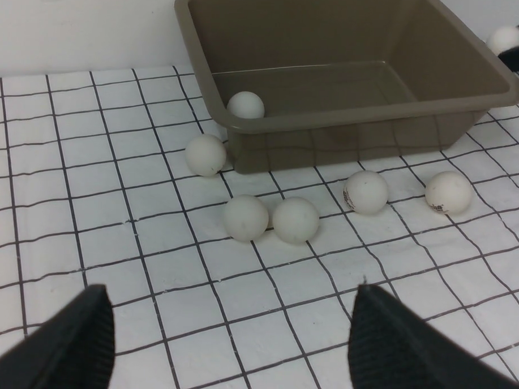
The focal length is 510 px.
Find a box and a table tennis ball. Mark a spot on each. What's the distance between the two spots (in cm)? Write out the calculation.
Box: at (377, 79), depth ~ 63.8 cm
Table tennis ball: at (367, 186), depth ~ 46.1 cm
Gap across the image ~ 14.9 cm
Depth gap = 63.8 - 46.1 = 17.7 cm
Distance = sqrt(gap across the image**2 + depth gap**2) = sqrt(14.9**2 + 17.7**2) = 23.1 cm
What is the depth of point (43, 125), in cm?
52.7
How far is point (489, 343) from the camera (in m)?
0.403
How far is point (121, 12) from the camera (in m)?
0.560
